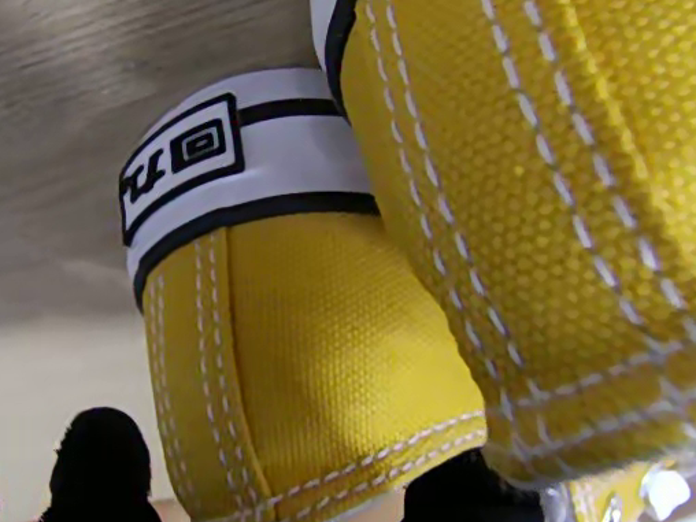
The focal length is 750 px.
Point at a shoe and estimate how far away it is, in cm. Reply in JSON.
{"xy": [313, 391], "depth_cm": 10.7}
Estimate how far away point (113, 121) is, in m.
0.136
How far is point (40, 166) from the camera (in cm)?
14.6
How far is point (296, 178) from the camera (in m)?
0.117
